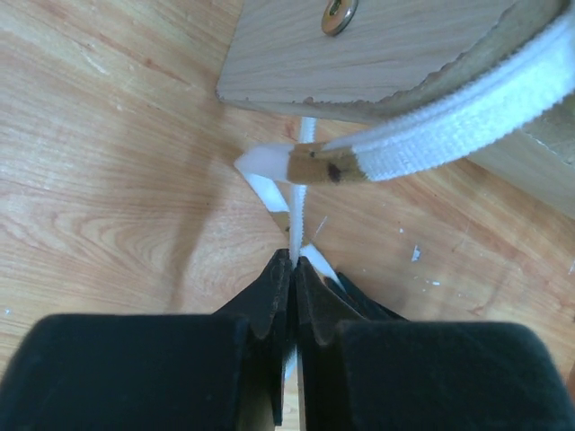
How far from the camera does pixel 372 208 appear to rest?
0.237m

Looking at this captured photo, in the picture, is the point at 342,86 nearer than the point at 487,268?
Yes

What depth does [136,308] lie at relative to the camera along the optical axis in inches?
7.34

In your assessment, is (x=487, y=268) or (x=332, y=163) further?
(x=487, y=268)

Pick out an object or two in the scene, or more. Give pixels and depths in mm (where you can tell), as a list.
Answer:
- pet bed [359,53]: 77 mm
- thin ribbon [298,201]
- wider webbing strap [466,117]: 60 mm

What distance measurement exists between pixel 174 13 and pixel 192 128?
51 mm

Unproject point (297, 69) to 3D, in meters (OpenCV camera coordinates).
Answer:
(0.001, -0.043, 0.100)

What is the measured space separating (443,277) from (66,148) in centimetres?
27.7

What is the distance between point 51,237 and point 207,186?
75 millimetres

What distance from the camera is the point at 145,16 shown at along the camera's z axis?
150mm

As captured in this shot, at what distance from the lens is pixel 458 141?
0.063 meters

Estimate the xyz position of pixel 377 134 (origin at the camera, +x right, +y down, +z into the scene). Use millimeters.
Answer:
(17, -17, 71)

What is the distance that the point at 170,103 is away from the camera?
0.165m

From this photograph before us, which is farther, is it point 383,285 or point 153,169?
point 383,285

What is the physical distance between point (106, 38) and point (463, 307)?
330 mm

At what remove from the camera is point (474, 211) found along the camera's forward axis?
0.286 m

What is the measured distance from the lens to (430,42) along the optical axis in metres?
0.060

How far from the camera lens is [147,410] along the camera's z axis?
2.9 cm
